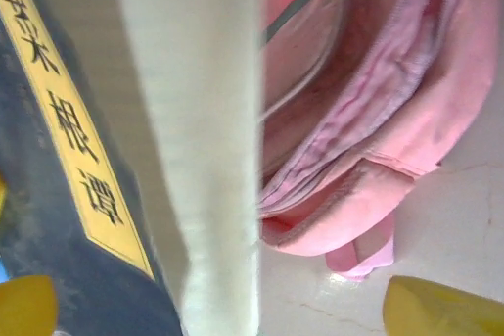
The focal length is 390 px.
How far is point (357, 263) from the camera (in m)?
0.29
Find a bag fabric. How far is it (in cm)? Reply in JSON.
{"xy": [402, 81], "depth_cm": 21.3}
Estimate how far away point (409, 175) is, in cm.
24.4
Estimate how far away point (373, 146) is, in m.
0.23
